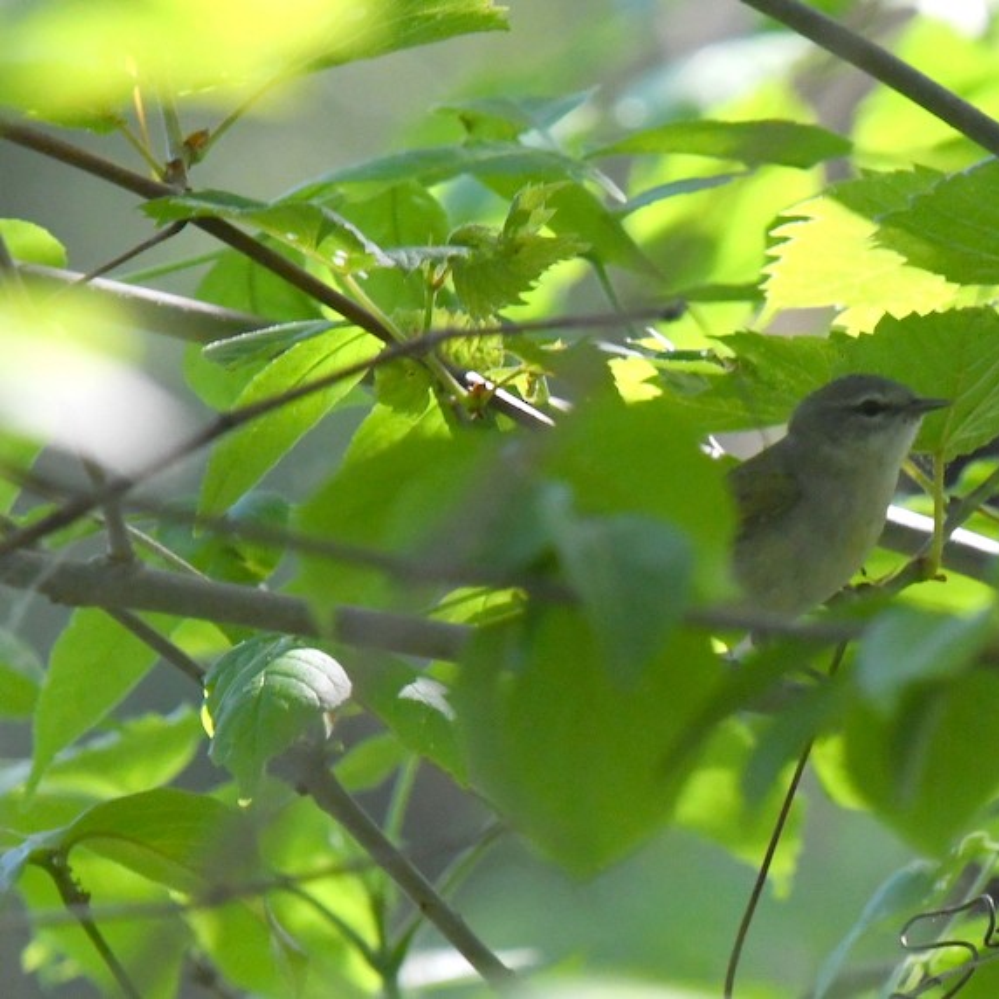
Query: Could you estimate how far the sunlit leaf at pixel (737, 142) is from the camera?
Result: 58.7 centimetres
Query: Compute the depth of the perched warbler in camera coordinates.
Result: 69.9 centimetres
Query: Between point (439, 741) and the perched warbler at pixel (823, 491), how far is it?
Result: 20.9 centimetres
